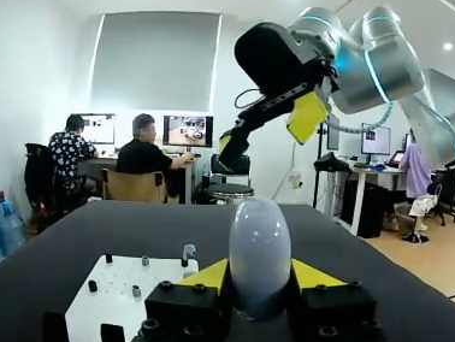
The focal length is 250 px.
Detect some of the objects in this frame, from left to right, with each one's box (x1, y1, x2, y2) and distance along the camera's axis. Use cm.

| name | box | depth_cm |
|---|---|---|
| computer monitor | [79, 113, 116, 145] | 237.7 |
| gray window blind | [90, 12, 220, 112] | 262.6 |
| wooden chair | [102, 169, 166, 204] | 151.1 |
| computer monitor | [162, 116, 213, 148] | 249.1 |
| black office chair | [207, 154, 254, 205] | 181.4 |
| computer monitor | [326, 114, 341, 151] | 247.2 |
| white desk | [350, 164, 406, 236] | 322.7 |
| computer monitor | [361, 124, 391, 155] | 270.7 |

